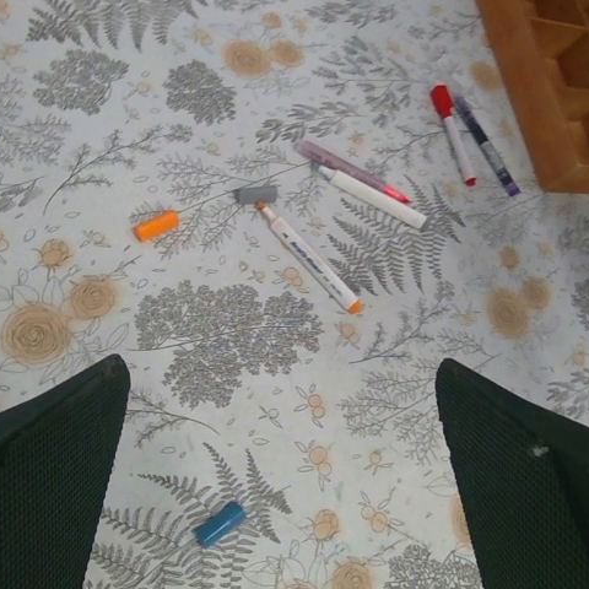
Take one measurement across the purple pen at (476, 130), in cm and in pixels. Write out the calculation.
Actual span ≈ 11.6 cm
Edge pixels: (455, 96), (516, 194)
Span in pixels = √((516 - 455)² + (194 - 96)²) = 115 px
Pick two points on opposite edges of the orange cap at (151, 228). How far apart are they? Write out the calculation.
Actual span ≈ 3.1 cm
Edge pixels: (137, 235), (178, 216)
Span in pixels = √((178 - 137)² + (235 - 216)²) = 45 px
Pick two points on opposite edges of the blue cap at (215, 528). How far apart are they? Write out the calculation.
Actual span ≈ 3.1 cm
Edge pixels: (199, 541), (242, 507)
Span in pixels = √((242 - 199)² + (541 - 507)²) = 55 px
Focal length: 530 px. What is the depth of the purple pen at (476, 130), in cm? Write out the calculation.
Depth = focal length · actual span / span in pixels = 530 · 11.6 / 115 = 53.5 cm
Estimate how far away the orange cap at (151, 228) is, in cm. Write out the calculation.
Depth = focal length · actual span / span in pixels = 530 · 3.1 / 45 = 36.5 cm
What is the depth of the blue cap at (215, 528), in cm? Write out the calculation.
Depth = focal length · actual span / span in pixels = 530 · 3.1 / 55 = 29.9 cm
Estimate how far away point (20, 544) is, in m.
0.09
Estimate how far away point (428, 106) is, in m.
0.51
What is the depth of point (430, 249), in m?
0.45
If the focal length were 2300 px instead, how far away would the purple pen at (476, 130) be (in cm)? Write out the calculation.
Depth = focal length · actual span / span in pixels = 2300 · 11.6 / 115 = 232.0 cm
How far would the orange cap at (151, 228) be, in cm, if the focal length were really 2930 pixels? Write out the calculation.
Depth = focal length · actual span / span in pixels = 2930 · 3.1 / 45 = 201.8 cm
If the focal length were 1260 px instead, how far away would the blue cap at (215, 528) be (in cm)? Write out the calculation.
Depth = focal length · actual span / span in pixels = 1260 · 3.1 / 55 = 71.0 cm
